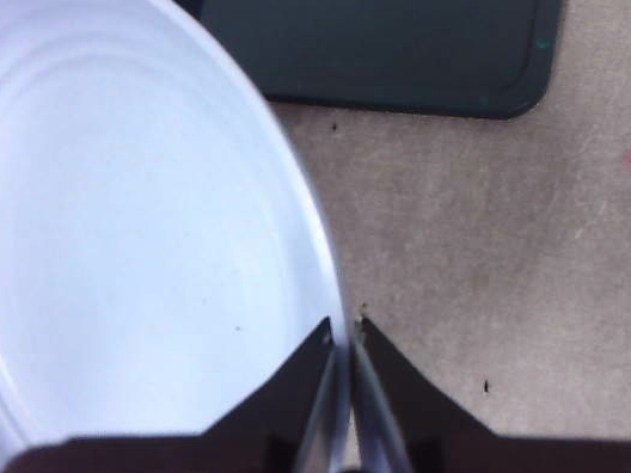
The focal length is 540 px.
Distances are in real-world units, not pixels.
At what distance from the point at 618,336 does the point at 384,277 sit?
0.385ft

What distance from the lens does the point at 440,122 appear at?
0.977ft

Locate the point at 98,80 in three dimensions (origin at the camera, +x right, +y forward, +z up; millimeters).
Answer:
(-65, 167, 47)

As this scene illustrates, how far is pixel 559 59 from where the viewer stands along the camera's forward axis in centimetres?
28.1

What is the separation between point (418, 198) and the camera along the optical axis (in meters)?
0.29

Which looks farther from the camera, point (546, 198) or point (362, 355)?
point (546, 198)

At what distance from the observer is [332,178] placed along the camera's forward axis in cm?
31.4

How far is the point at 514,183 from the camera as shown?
0.28m

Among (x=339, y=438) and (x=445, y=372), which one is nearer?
(x=339, y=438)

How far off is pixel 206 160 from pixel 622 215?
0.687 ft

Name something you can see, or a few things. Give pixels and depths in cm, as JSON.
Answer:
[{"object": "blue plate", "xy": [120, 231], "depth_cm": 18.0}]

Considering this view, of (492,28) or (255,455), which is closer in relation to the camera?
(255,455)

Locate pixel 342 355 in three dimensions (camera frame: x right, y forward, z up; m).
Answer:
(0.006, 0.117, -0.026)

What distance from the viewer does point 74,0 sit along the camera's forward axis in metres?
0.15

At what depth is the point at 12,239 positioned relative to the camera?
197 mm

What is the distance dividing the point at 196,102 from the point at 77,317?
9.2 cm

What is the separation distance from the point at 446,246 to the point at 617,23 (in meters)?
0.15

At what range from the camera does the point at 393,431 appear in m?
0.08
